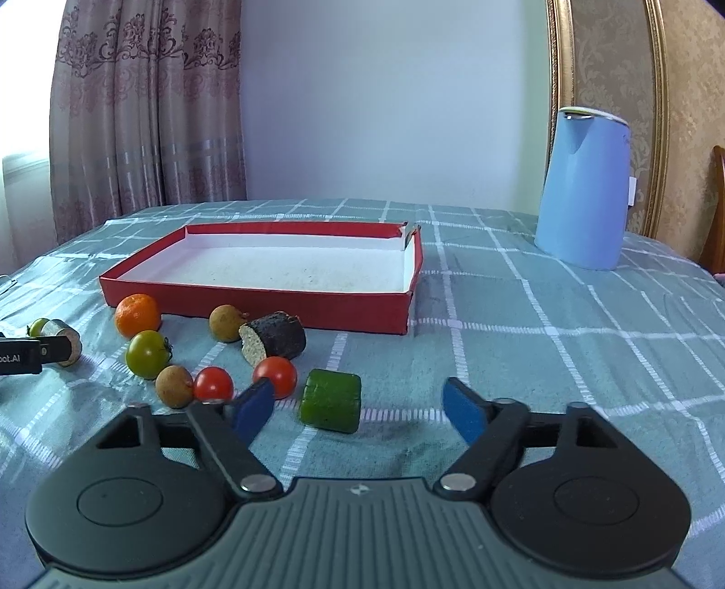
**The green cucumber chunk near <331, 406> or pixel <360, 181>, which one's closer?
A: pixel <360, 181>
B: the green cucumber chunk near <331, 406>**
B

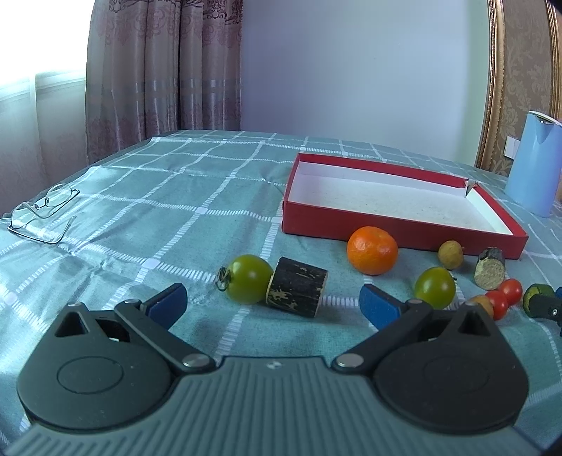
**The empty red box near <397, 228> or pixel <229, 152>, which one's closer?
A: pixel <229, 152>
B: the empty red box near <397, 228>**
B

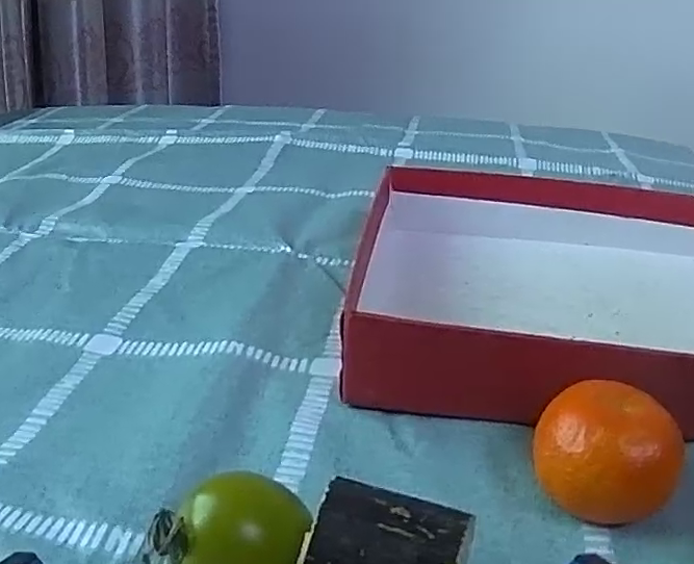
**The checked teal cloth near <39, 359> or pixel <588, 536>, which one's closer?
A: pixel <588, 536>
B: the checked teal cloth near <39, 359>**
A

